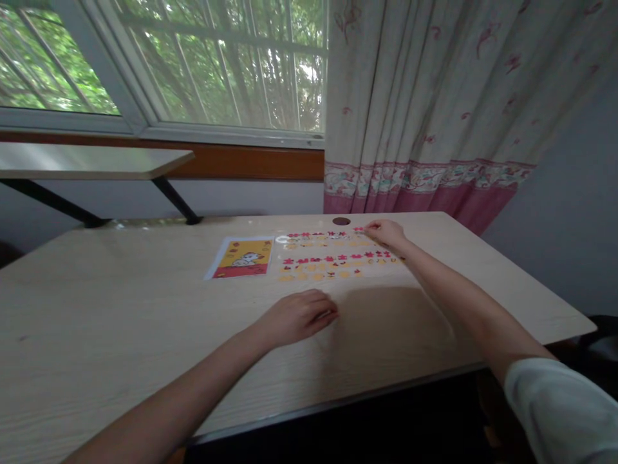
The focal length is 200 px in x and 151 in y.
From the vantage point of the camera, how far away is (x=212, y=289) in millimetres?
409

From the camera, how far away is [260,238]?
21.10 inches

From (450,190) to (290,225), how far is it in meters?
0.77

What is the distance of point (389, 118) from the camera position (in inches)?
20.09

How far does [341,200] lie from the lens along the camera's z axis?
29.58 inches

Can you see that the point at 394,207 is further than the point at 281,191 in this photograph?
No

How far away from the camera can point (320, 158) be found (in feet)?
2.44

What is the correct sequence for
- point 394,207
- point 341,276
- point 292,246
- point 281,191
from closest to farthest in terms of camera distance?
point 341,276 → point 292,246 → point 394,207 → point 281,191

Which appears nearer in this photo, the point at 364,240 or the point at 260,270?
the point at 260,270

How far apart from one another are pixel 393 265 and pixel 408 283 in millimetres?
64

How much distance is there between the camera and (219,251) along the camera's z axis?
0.51 meters

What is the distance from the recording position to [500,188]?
0.75 metres

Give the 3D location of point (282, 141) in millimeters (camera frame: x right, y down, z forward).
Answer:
(-85, -428, 739)

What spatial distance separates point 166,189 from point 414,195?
0.77 meters

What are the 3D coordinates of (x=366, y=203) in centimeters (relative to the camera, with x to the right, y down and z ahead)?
(21.8, -14.2, 71.6)

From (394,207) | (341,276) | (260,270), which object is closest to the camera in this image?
(341,276)

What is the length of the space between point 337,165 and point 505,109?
2.150 ft

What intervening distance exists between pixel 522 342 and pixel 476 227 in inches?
39.38

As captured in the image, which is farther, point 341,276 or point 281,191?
point 281,191

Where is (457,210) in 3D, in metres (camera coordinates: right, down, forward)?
(0.733, -0.140, 0.834)

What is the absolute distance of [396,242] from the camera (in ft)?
1.26

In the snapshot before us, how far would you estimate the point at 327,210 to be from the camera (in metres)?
0.81

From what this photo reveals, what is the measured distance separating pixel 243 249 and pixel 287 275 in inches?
5.78
